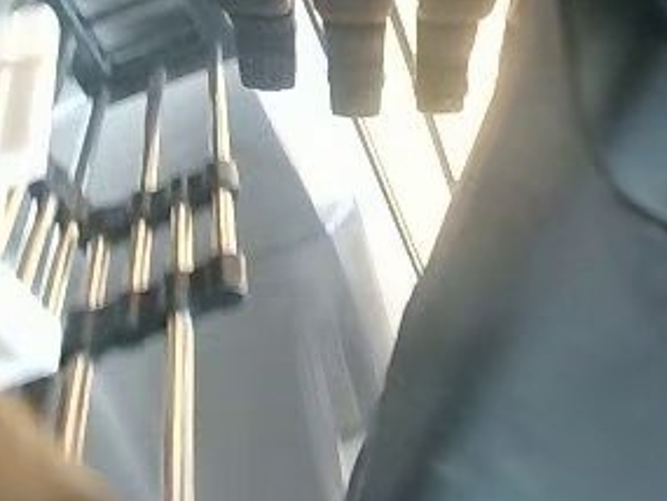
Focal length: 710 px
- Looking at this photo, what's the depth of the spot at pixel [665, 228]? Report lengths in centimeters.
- 4.6 cm
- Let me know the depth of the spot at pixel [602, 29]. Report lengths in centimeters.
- 4.5 cm
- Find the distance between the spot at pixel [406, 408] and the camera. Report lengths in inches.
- 2.9 in
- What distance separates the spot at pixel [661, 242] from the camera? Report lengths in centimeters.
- 4.7 cm
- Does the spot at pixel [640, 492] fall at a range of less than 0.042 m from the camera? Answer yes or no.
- No
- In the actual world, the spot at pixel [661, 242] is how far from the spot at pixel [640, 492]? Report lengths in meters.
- 0.026 m
